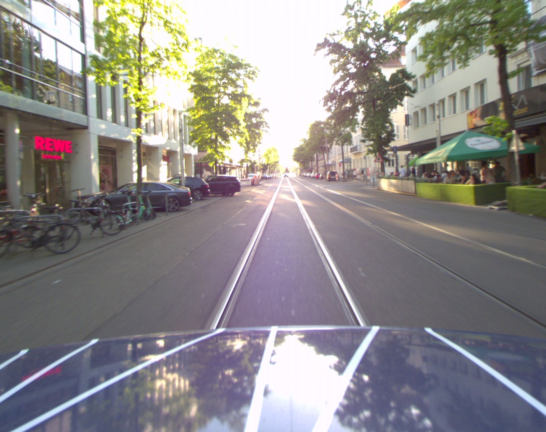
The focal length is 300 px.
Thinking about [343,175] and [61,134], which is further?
[343,175]

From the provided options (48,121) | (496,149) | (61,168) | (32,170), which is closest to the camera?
(48,121)

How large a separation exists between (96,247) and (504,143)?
660 inches

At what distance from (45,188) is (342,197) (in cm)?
1714

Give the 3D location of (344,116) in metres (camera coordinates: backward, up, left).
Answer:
(-27.39, 9.41, -6.80)

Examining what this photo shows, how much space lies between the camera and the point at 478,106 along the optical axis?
19.3 meters

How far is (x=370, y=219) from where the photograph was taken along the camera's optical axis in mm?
10264

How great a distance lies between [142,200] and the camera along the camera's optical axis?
13.7 metres

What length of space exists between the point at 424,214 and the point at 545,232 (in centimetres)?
355

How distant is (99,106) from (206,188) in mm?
8082

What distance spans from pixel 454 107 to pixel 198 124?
20568 mm

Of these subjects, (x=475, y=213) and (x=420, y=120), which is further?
(x=420, y=120)

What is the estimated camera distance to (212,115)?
78.5 feet

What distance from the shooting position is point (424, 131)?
26966 millimetres

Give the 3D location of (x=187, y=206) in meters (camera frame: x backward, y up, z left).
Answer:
(-14.89, 0.52, 4.23)

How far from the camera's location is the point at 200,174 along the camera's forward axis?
1733 inches

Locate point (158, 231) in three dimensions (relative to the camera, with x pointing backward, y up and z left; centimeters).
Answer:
(-1031, -46, 389)

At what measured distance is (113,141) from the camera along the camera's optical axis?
16775 millimetres

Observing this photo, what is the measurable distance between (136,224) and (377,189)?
20483mm

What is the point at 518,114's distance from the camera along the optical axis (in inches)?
521

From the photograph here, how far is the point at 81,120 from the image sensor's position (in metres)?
13.7

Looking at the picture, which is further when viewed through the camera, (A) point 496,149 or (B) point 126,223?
(A) point 496,149

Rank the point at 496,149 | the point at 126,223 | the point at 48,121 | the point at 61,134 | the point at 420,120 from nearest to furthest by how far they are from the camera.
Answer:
the point at 126,223
the point at 48,121
the point at 496,149
the point at 61,134
the point at 420,120
